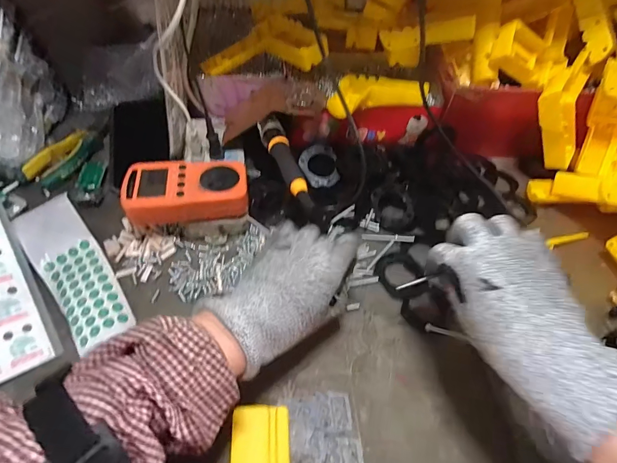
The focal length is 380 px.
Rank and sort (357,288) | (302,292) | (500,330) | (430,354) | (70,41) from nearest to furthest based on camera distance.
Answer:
(500,330)
(302,292)
(430,354)
(357,288)
(70,41)

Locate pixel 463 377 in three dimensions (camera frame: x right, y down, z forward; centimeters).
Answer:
(14.7, 13.9, 36.4)

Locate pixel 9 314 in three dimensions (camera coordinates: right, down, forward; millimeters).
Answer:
(-279, 78, 362)

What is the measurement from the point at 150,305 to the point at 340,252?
0.674 ft

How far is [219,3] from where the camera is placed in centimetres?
62.4

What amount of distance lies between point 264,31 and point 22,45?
0.993 feet

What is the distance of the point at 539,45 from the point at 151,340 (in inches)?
22.05

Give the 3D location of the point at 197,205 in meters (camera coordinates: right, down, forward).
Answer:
(-0.116, -0.027, 0.406)

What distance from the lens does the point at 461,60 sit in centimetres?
53.5

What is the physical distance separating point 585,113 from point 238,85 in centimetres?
46.4

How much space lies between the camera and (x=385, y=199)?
0.489m

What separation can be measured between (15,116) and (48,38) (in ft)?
0.477

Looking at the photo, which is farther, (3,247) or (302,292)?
(3,247)

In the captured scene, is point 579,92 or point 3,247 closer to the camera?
point 3,247

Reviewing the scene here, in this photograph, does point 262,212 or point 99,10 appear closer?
point 262,212

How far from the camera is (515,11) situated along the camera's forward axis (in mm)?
494

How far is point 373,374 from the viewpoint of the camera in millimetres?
365

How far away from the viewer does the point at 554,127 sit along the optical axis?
468 mm

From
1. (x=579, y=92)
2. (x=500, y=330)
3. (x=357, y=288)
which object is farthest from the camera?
(x=579, y=92)

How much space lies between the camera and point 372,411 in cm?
34.5

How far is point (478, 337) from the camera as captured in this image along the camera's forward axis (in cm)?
25.8

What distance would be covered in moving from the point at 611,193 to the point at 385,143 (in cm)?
26.9

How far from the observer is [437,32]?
0.506 m
